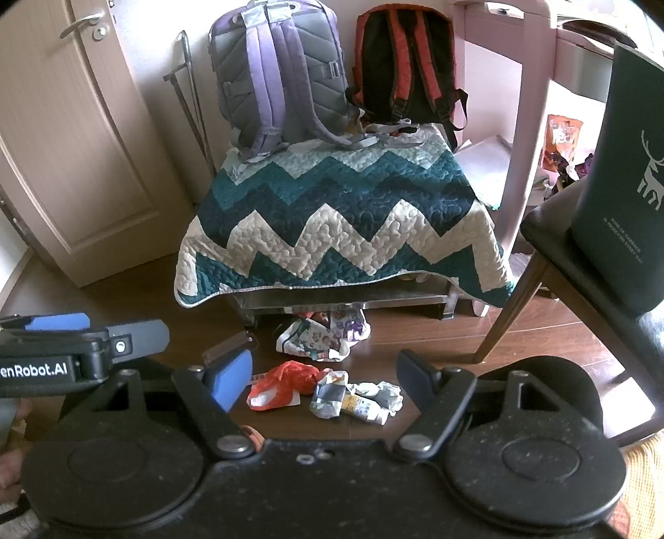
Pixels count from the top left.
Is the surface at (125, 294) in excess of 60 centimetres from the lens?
Yes
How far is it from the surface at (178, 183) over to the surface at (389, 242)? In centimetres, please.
My estimate is 80.9 centimetres.
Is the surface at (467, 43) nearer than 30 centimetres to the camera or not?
No
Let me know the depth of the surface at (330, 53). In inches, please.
I'd estimate 23.1 inches.
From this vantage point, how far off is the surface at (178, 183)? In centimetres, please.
98.2 centimetres or so.
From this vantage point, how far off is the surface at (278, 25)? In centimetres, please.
Its depth is about 50.5 centimetres.
